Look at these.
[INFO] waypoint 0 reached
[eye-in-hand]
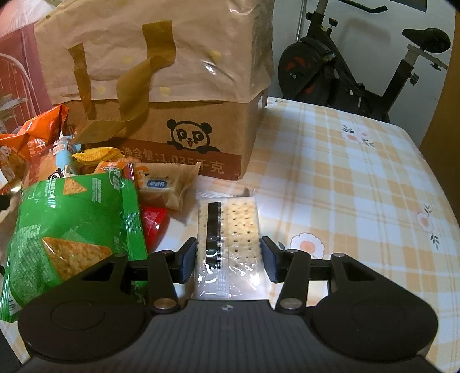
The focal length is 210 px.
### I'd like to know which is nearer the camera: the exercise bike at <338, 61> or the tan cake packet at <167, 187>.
The tan cake packet

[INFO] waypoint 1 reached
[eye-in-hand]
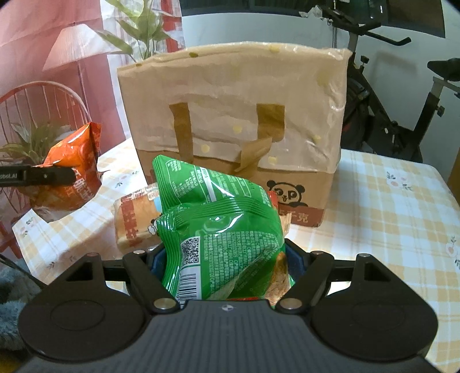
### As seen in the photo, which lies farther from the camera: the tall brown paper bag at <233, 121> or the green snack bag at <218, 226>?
The tall brown paper bag

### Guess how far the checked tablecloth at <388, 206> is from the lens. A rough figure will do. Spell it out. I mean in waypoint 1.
Twenty-seven centimetres

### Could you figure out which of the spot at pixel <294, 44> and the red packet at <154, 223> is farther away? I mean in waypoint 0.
The spot at pixel <294, 44>

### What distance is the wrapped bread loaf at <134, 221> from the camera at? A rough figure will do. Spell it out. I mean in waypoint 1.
Twenty-five centimetres

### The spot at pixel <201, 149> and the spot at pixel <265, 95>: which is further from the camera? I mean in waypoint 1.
The spot at pixel <201, 149>

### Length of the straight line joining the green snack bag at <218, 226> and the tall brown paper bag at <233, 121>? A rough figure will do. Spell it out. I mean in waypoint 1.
Fifteen centimetres

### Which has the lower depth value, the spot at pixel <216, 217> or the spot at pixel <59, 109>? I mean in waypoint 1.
The spot at pixel <216, 217>

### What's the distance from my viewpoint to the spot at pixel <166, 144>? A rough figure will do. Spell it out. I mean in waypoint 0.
Twenty-one centimetres

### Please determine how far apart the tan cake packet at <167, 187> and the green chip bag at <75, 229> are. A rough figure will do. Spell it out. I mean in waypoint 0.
Nine centimetres

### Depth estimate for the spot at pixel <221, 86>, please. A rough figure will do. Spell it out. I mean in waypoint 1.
Twenty centimetres

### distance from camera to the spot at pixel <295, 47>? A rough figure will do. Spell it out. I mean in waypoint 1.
Fifteen centimetres

